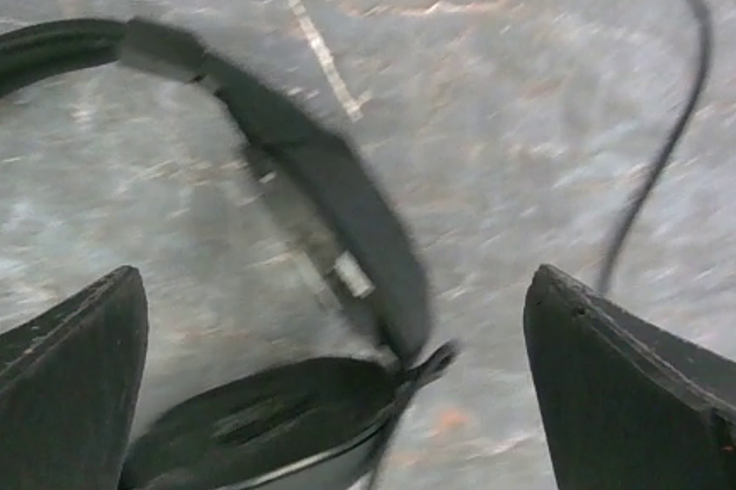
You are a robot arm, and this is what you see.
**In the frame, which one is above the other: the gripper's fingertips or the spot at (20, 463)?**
The gripper's fingertips.

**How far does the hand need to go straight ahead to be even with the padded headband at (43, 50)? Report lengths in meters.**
0.087 meters.

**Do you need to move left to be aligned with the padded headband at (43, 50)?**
Yep.

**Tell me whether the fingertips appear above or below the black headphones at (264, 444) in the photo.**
Above.

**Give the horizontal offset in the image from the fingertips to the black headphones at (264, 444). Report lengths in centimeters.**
2.2 centimeters to the left.

